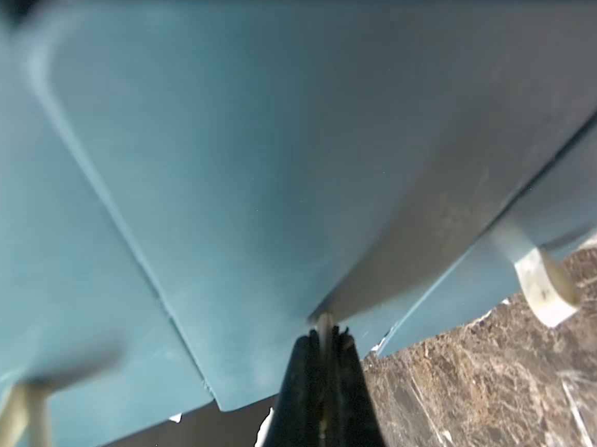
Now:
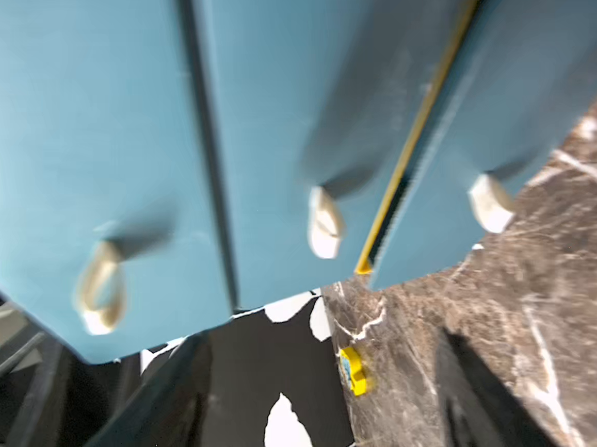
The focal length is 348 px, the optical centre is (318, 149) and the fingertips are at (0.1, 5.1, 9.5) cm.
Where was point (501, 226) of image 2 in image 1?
[559, 318]
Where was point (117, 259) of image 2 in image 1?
[40, 397]
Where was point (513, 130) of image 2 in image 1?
[579, 201]
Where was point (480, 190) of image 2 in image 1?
[529, 267]
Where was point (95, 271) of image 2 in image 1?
[4, 433]
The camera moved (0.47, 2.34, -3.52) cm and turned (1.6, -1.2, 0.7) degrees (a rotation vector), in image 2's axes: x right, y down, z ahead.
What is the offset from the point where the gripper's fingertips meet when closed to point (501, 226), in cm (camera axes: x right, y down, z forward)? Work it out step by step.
In image 1: (559, 318)
Lens distortion: small
Corrected for the turn = (559, 318) rotated by (-1.6, 1.2, -0.7) degrees = (576, 330)
Shift in y = 330 - 226 = 104 px
Pixels from centre = 330 - 149 = 181 px
Depth = (focal length * move down - pixels from centre * move ahead) / shift = (348 * 2.34 - 181 * (-3.52)) / 104 = (814.32 - (-637.12)) / 104 = 1451.44 / 104 = 14.0 cm
Right of the camera ≈ 7.4 cm
Down from the camera ≈ 2.9 cm
From the fingertips = (right, down, depth) - fingertips = (7.4, 2.9, 14.0) - (0.1, 5.1, 9.5) = (7.3, -2.2, 4.5) cm
Would closing now pinch that exact spot? no
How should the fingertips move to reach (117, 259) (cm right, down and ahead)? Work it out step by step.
In image 1: (40, 397)
Lens distortion: small
Corrected for the turn = (40, 397) rotated by (-1.6, 1.2, -0.7) degrees = (49, 411)
Shift in y = 411 - 259 = 152 px
Pixels from centre = 411 - 149 = 262 px
Depth = (focal length * move down - pixels from centre * move ahead) / shift = (348 * 2.34 - 262 * (-3.52)) / 152 = (814.32 - (-922.24)) / 152 = 1736.56 / 152 = 11.4 cm
Right of the camera ≈ -6.6 cm
Down from the camera ≈ 3.3 cm
From the fingertips = (right, down, depth) - fingertips = (-6.6, 3.3, 11.4) - (0.1, 5.1, 9.5) = (-6.7, -1.8, 1.9) cm
Would closing now pinch that exact spot? no
